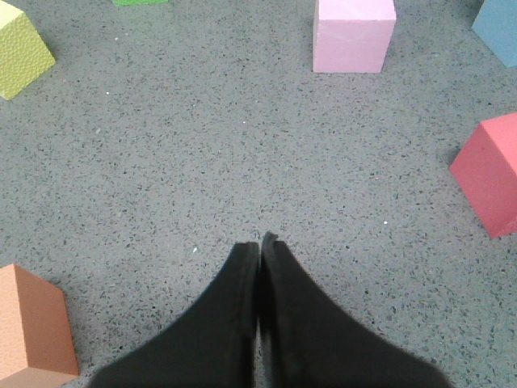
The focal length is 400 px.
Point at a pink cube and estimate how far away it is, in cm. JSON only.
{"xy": [352, 28], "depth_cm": 33.1}
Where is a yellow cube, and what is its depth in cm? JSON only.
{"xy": [26, 56], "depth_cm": 37.1}
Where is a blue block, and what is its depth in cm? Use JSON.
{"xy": [494, 26], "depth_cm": 36.8}
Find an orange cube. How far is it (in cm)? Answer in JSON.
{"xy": [38, 359], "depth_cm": 21.3}
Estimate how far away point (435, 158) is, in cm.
32.1
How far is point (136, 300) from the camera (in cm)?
27.5
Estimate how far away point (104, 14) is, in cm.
43.6
